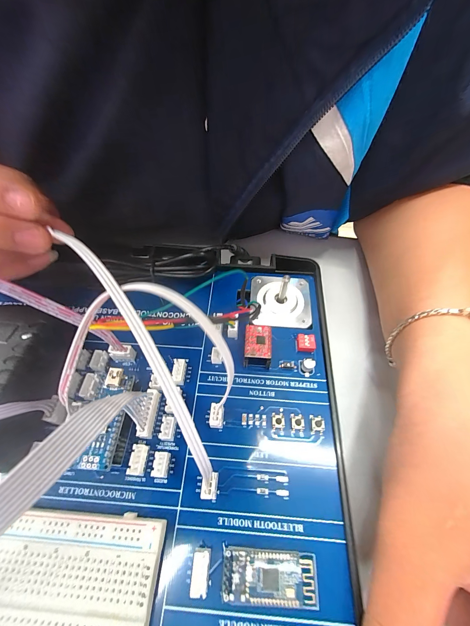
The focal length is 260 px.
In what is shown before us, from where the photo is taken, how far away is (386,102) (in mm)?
142

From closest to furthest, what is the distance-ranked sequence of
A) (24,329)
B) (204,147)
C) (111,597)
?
1. (111,597)
2. (24,329)
3. (204,147)

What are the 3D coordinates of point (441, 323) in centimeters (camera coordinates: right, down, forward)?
(10.8, 0.5, 13.4)

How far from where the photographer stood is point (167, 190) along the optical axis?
0.617ft

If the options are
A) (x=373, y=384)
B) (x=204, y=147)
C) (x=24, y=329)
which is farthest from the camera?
(x=373, y=384)

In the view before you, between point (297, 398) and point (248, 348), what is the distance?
3.9 cm

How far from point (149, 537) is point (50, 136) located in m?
0.221

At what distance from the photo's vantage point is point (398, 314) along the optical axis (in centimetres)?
16.9

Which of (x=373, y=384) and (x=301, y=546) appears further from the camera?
(x=373, y=384)

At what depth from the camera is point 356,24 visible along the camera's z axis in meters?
0.109

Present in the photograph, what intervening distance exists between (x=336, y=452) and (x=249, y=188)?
0.543 feet

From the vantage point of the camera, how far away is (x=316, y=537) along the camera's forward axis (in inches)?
4.45

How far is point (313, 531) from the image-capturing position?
0.374 feet

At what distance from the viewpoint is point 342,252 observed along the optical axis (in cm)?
26.0

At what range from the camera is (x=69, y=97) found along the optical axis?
0.141m

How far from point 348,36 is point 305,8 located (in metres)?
0.022

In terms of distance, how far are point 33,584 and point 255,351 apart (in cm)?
13.0

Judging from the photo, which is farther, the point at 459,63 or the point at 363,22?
the point at 459,63

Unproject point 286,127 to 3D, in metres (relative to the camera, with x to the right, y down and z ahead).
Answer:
(0.028, -0.101, 0.140)

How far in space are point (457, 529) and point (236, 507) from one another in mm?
82

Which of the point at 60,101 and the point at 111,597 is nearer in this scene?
the point at 111,597

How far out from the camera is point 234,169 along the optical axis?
165 mm

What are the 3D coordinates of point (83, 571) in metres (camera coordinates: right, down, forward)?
(-0.059, 0.101, 0.100)
